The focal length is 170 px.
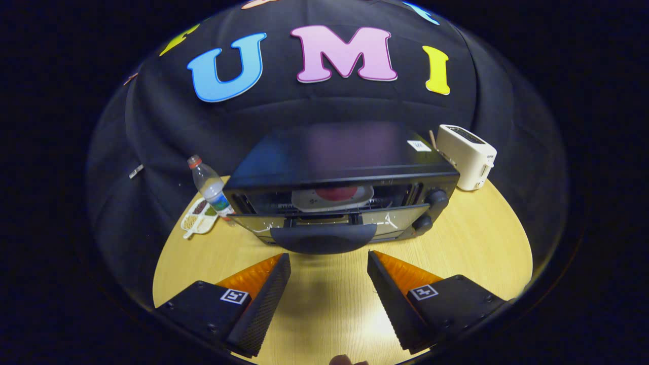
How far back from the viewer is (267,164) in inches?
8.57

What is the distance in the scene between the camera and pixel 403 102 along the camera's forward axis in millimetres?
534

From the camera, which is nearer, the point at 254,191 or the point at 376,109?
the point at 254,191

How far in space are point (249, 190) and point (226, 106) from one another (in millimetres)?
555

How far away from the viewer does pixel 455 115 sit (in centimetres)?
56.9

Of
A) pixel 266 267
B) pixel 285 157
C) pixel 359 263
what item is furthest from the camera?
pixel 359 263

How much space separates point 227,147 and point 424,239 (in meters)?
0.775

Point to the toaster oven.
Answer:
(339, 192)

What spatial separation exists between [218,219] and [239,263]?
18.4 cm

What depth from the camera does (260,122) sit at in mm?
550

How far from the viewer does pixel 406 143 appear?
237 millimetres

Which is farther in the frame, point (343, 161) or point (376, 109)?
point (376, 109)

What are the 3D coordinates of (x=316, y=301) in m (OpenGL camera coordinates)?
(-0.021, -0.215, -0.215)

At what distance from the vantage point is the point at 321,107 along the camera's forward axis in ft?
1.765

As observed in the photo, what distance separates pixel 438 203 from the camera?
0.183 meters

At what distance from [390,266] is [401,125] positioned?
1.039ft

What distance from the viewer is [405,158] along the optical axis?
0.202 metres

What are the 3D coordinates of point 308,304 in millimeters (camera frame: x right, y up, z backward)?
(-34, -221, -211)
